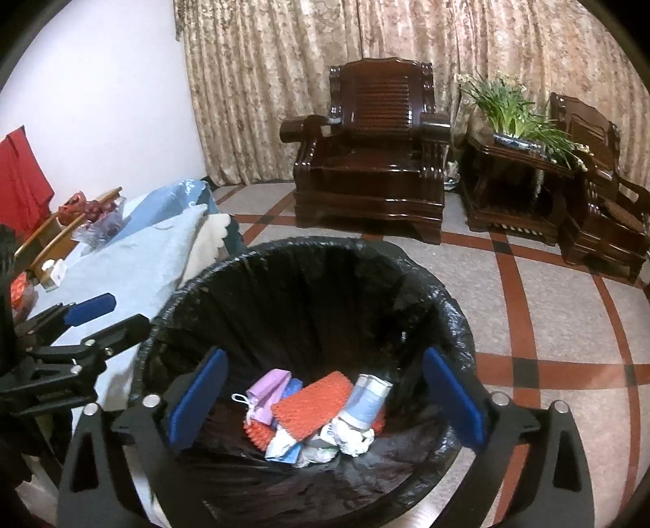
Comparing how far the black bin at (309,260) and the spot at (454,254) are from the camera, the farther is the spot at (454,254).
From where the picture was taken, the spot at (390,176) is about 41.3 inches away.
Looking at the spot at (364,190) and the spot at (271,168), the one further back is the spot at (271,168).
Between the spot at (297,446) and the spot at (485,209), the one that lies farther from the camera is the spot at (485,209).
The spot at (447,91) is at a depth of 47.0 inches.
